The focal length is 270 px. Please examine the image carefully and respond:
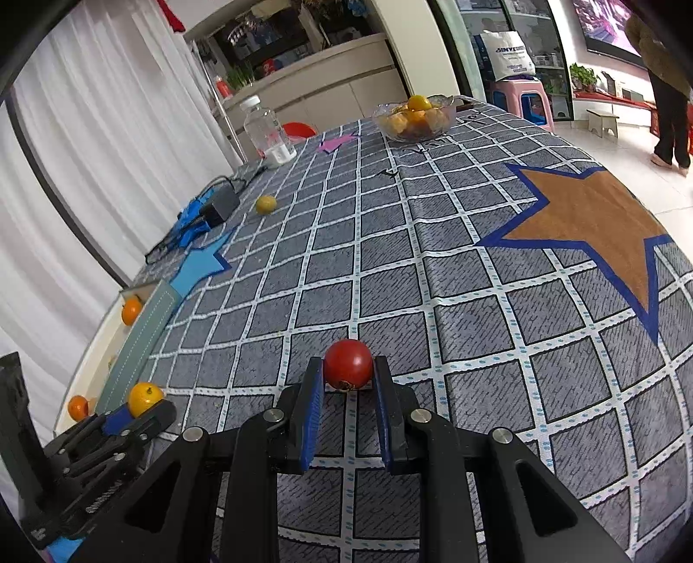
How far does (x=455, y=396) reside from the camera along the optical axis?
4.12 inches

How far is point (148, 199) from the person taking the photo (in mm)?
768

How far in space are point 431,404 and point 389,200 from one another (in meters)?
0.180

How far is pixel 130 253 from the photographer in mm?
684

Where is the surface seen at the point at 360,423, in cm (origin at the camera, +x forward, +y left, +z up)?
(11.4, -0.5, -5.9)

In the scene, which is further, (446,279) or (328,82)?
(328,82)

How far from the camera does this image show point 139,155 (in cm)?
70.9

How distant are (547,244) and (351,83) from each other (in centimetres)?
154.8

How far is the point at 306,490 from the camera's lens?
99 mm

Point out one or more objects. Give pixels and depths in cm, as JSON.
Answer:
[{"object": "tomato", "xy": [348, 365], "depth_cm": 10.9}]

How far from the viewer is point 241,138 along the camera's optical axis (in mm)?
1357

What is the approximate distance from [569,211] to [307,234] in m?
0.223

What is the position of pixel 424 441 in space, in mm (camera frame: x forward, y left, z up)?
(66, -21, -41)

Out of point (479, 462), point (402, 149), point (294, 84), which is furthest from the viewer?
point (294, 84)

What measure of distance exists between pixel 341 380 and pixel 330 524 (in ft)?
0.223

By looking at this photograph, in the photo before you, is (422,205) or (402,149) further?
(402,149)

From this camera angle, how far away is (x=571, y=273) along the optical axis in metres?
0.113

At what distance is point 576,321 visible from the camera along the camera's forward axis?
9.7cm
